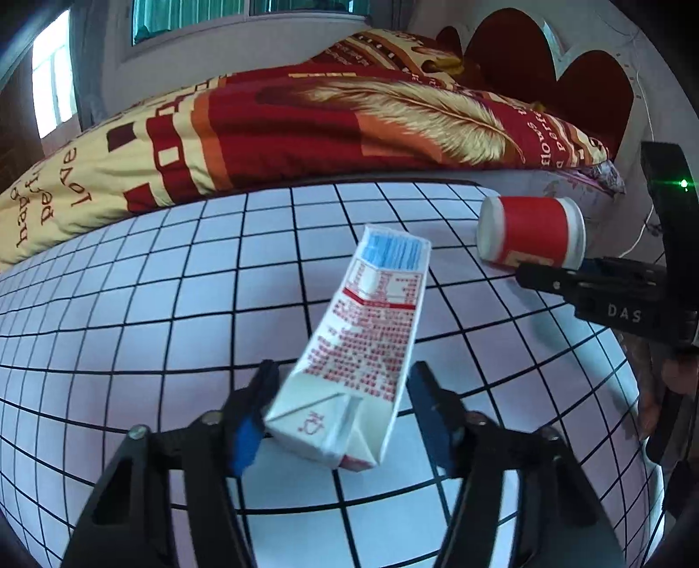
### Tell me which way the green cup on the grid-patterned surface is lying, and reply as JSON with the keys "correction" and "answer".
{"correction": "The cup is red and white, not green.", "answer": "It is lying on its side."}

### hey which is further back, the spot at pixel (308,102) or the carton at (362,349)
The spot at pixel (308,102).

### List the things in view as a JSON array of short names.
["white carton with red printing", "red and white cup", "black gripper fingers", "black device marked DAS", "hand", "white surface with black grid", "patterned bedding", "bed", "headboard", "window", "curtain"]

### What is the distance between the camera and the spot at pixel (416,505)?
91 millimeters.

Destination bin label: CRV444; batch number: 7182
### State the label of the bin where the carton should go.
CRV444

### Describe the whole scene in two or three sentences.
A black gripper with two fingers is positioned around a white carton with red printing and a barcode, above a white surface with a black grid pattern. A red and white paper cup lies on its side nearby, and a hand holds another black device marked DAS at the right. Behind them is a bed with red and yellow patterned bedding, with a window at the top.

